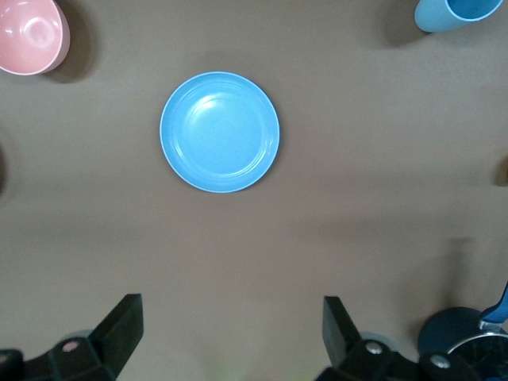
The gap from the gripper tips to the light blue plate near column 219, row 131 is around 40 centimetres.
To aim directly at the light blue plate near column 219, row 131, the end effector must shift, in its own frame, up.
